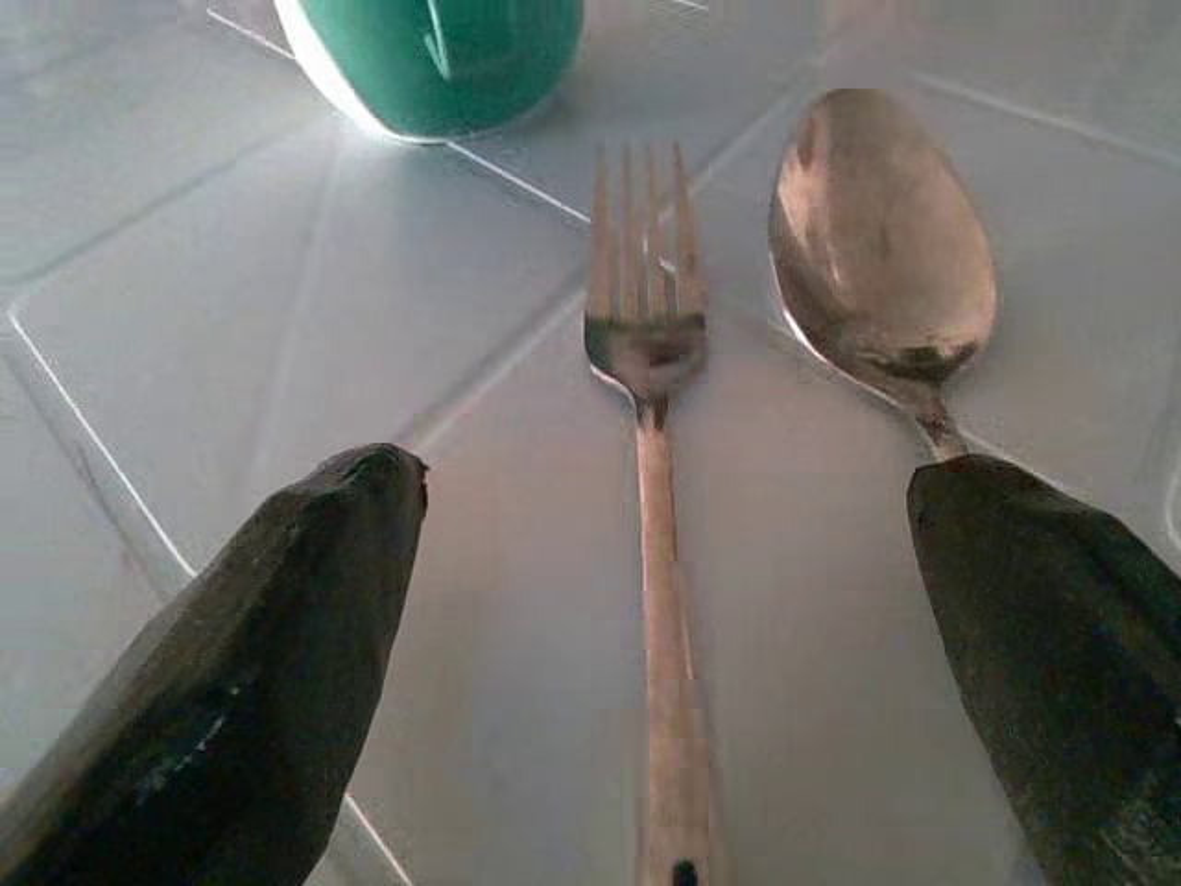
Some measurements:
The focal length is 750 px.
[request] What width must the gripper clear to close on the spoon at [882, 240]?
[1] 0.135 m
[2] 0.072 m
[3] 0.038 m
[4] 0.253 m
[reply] [3] 0.038 m
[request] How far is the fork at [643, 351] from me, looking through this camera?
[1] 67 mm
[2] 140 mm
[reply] [2] 140 mm
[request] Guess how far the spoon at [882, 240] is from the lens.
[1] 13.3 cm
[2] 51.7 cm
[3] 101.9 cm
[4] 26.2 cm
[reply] [1] 13.3 cm
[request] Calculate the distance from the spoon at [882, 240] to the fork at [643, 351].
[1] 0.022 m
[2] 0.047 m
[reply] [2] 0.047 m
